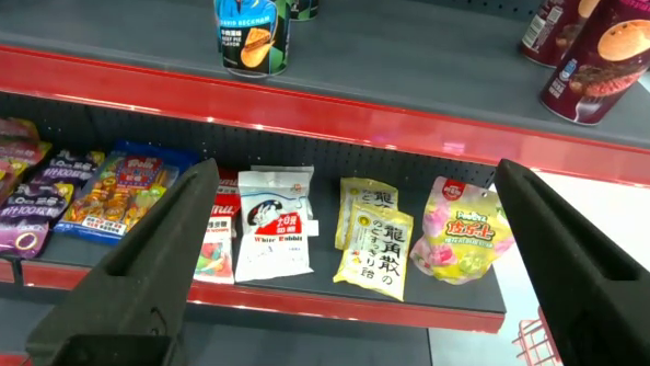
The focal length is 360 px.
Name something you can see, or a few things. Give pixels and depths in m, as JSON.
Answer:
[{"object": "flat sachets", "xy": [373, 233], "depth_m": 0.723}]

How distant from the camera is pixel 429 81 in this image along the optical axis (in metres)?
0.388

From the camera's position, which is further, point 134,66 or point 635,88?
point 635,88

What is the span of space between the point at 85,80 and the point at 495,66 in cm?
44.2

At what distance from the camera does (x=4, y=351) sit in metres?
0.855

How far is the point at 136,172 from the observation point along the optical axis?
73.1 centimetres

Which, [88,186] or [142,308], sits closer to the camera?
[142,308]

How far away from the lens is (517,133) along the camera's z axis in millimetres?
361

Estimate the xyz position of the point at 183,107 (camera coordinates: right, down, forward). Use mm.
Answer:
(-133, -70, 342)

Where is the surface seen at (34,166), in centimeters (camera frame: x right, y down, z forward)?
(-59.3, -3.4, 74.3)

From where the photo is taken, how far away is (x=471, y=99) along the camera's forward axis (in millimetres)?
374

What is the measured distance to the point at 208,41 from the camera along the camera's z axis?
1.241 feet

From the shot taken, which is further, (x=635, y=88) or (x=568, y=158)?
(x=635, y=88)

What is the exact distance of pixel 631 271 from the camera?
0.265 ft

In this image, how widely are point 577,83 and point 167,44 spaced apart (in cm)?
40.7

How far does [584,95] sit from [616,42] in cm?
5.2

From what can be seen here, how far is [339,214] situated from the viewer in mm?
762

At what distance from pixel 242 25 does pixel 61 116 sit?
66.3 cm
